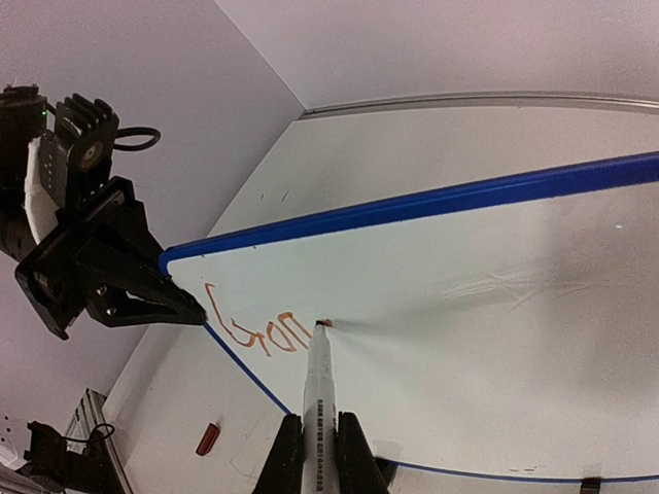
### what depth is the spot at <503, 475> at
7.3 inches

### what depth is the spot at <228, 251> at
5.6 inches

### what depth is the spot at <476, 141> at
15.5 inches

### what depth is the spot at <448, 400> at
5.9 inches

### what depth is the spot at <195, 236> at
25.8 inches

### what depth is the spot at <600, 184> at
2.6 inches

